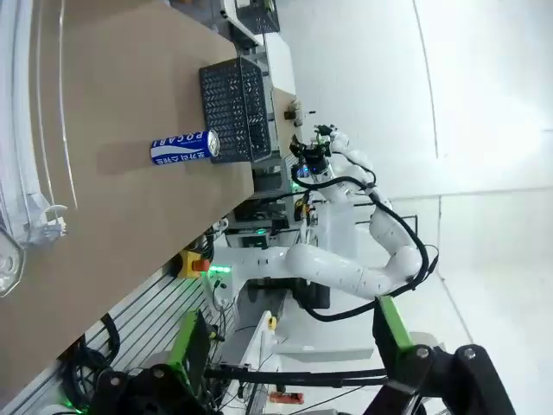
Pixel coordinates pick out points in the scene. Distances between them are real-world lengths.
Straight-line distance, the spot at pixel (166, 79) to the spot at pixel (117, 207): 0.33 m.
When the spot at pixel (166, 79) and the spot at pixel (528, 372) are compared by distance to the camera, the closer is the spot at pixel (166, 79).
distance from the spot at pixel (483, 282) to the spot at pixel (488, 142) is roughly 1.95 m
